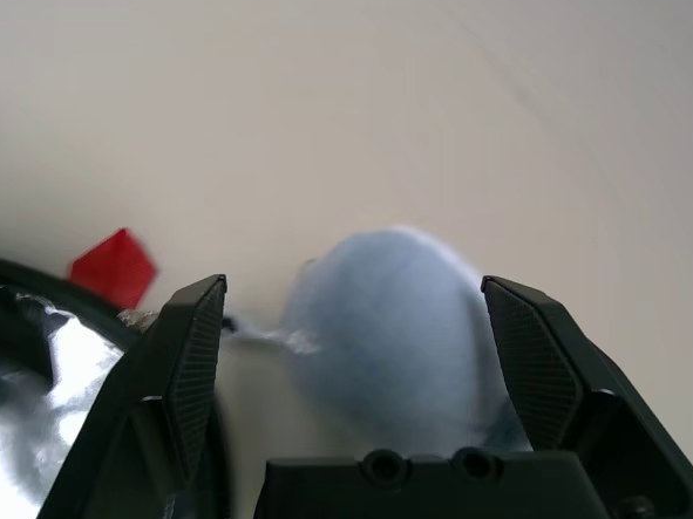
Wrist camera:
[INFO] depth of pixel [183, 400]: 0.087 m
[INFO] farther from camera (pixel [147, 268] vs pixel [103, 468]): Pixel [147, 268]
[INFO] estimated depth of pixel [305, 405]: 0.189 m
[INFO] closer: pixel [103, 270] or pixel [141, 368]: Pixel [141, 368]
